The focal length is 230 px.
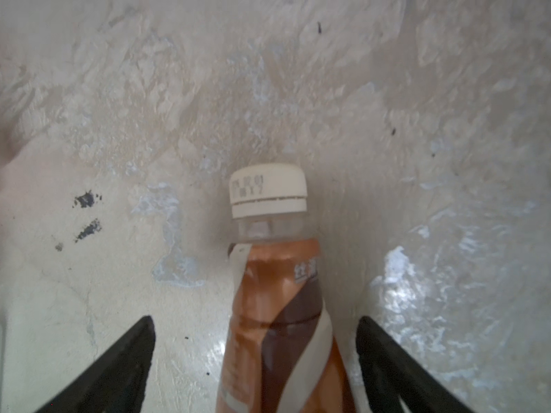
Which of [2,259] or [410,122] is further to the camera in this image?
[2,259]

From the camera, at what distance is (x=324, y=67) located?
10.6cm

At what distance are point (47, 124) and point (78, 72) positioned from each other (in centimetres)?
3.8

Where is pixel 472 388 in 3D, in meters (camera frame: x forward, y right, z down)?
(0.111, 0.086, 0.075)

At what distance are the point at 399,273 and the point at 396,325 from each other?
0.91 inches

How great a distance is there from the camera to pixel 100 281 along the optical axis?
13.8 cm

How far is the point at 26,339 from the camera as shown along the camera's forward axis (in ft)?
0.508

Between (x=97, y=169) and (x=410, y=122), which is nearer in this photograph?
(x=410, y=122)

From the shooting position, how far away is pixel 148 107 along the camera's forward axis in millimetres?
121

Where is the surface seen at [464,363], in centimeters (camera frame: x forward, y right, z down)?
(11.0, 8.2, 6.5)

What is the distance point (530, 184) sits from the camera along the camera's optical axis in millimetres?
100

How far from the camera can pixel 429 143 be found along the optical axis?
103 mm

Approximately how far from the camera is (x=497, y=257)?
104 mm

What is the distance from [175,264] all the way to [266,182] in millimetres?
80

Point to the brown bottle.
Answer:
(280, 304)

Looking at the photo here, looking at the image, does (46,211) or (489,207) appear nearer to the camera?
(489,207)

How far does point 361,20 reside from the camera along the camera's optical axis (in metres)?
0.102

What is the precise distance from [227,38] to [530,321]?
0.175m
